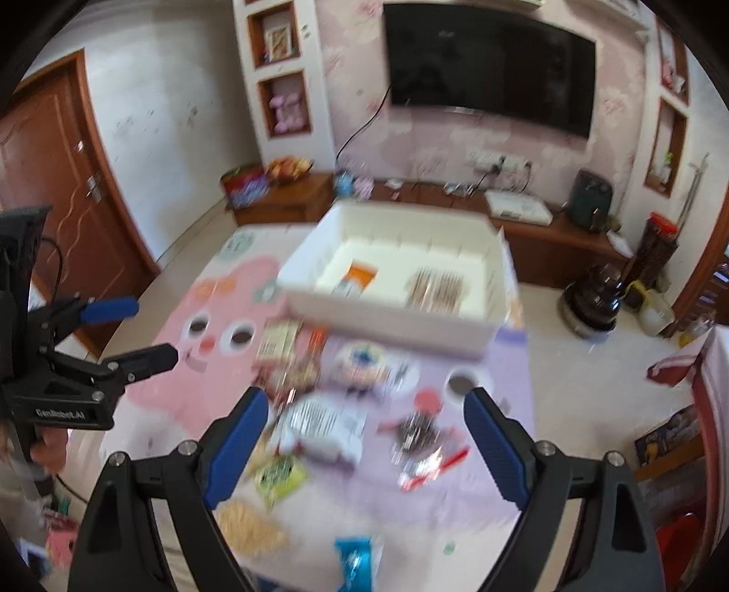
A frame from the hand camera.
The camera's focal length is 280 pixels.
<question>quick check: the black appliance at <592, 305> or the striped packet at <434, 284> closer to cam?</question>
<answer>the striped packet</answer>
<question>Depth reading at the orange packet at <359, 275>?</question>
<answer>48.6 centimetres</answer>
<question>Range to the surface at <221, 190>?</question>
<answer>236.8 centimetres</answer>
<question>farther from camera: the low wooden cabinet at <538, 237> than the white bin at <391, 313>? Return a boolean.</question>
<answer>true</answer>
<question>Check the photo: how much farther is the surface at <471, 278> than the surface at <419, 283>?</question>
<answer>6.3 centimetres</answer>
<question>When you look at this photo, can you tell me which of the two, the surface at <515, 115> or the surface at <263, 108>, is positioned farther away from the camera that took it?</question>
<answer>the surface at <263, 108></answer>
